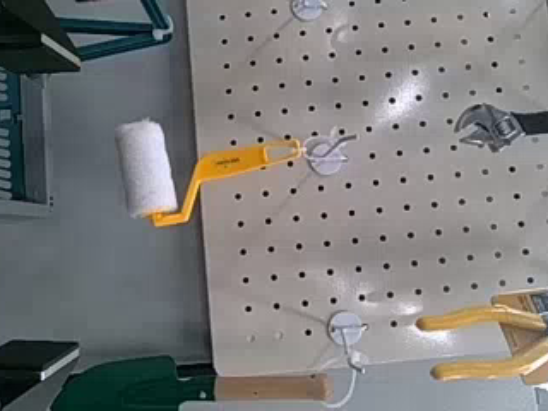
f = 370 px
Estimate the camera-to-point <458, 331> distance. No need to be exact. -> ~38 cm.
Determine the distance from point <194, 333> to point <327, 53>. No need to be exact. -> ~34 cm.
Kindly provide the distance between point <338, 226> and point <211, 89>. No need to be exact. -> ~20 cm.
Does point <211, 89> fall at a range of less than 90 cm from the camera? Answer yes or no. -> Yes.
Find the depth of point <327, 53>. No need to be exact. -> ~41 cm.
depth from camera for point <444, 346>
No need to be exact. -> ~38 cm.
